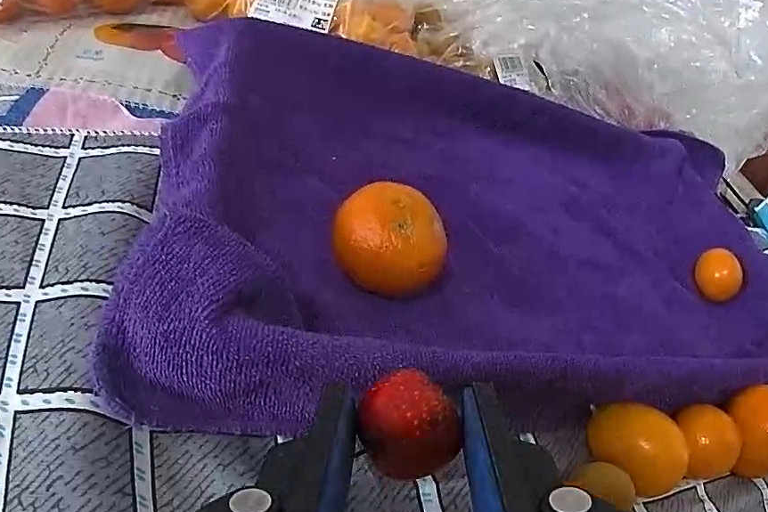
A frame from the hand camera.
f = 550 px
A lid slides in horizontally and hides the small orange at [388, 237] only after hiding the smaller orange at [715, 272]. From which side of the image does it enter: left or right?
Right.

If a background remover erased everything farther away than the nearer of the red fruit at [408, 421] and the smaller orange at [715, 272], would the red fruit at [408, 421] survive?
Yes.

If the robot clears objects from left to right in the image, which does it pick first, the smaller orange at [715, 272] or the small orange at [388, 237]?
The small orange.

